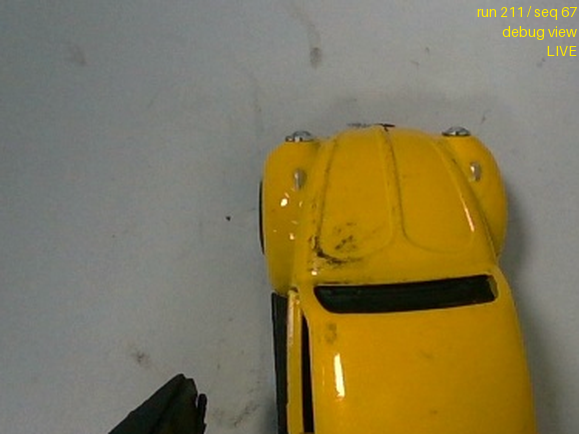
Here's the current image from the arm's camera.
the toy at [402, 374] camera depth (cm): 9.3
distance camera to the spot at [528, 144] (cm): 14.8
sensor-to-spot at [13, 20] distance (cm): 15.5
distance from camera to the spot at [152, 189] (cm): 14.3
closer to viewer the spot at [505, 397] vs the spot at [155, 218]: spot at [505, 397]
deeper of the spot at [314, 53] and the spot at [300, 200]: spot at [314, 53]
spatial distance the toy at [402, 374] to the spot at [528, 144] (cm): 8.2
